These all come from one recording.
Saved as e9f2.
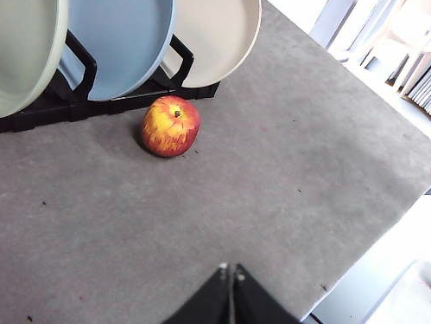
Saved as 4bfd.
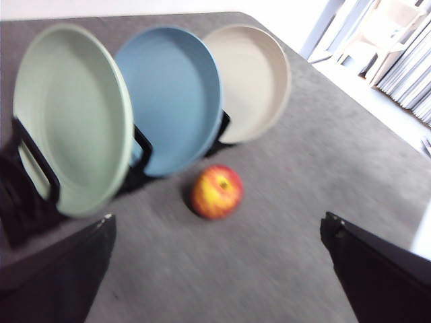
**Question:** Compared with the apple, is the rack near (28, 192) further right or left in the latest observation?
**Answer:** left

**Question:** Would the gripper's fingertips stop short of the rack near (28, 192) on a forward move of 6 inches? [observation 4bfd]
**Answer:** Yes

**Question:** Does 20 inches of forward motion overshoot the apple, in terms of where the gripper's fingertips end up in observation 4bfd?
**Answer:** Yes

